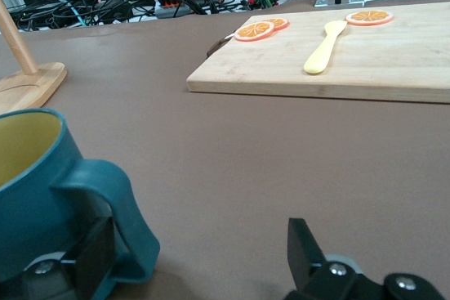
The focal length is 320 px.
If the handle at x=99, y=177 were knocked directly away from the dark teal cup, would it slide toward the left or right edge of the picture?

Right.

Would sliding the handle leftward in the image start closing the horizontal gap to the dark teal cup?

Yes.

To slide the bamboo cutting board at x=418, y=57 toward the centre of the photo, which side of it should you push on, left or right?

Right.

